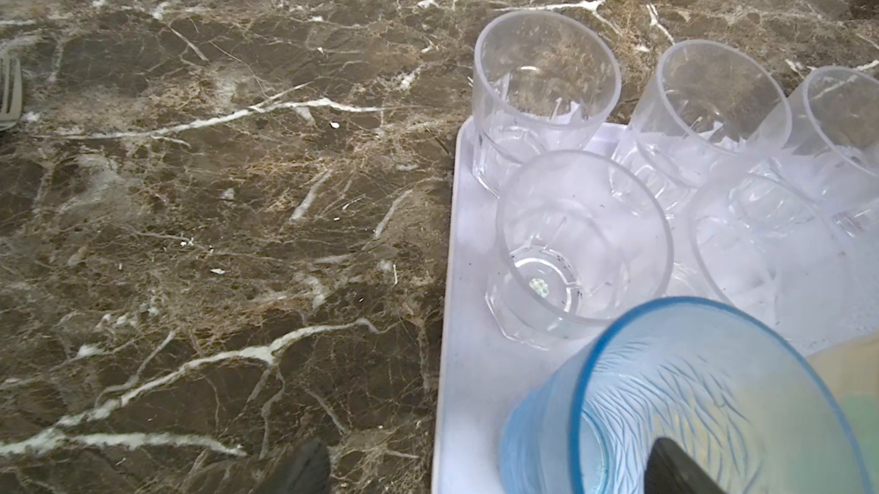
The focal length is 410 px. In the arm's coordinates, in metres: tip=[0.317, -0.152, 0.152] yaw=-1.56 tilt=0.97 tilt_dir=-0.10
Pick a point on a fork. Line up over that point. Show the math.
Fork: at (0, 102)
Spot straight below the gripper: (438, 471)
Error right in the picture: about -0.295 m
Error up in the picture: about 0.201 m
Picture right, in the arm's axes = (cos(yaw), sin(yaw)) = (cos(-1.56), sin(-1.56)) = (0.011, -1.000)
Picture up, in the arm's axes = (-sin(yaw), cos(yaw)) = (1.000, 0.011)
Move = error right * picture right + error up * picture up = -0.295 * (0.011, -1.000) + 0.201 * (1.000, 0.011) = (0.198, 0.297) m
Target = tip + move = (0.317, -0.152) + (0.198, 0.297) = (0.515, 0.145) m
Distance to move = sqrt(0.198^2 + 0.297^2) = 0.357 m
Already lined up (within 0.02 m)? 0.357 >= 0.02, so no
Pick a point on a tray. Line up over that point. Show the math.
Tray: at (491, 371)
Spot straight below the gripper: (438, 471)
Error right in the picture: about 0.030 m
Error up in the picture: about 0.049 m
Picture right, in the arm's axes = (cos(yaw), sin(yaw)) = (cos(-1.56), sin(-1.56)) = (0.011, -1.000)
Picture up, in the arm's axes = (-sin(yaw), cos(yaw)) = (1.000, 0.011)
Move = error right * picture right + error up * picture up = 0.030 * (0.011, -1.000) + 0.049 * (1.000, 0.011) = (0.049, -0.029) m
Target = tip + move = (0.317, -0.152) + (0.049, -0.029) = (0.366, -0.181) m
Distance to move = sqrt(0.049^2 + (-0.029)^2) = 0.057 m
Already lined up (within 0.02 m)? 0.057 >= 0.02, so no
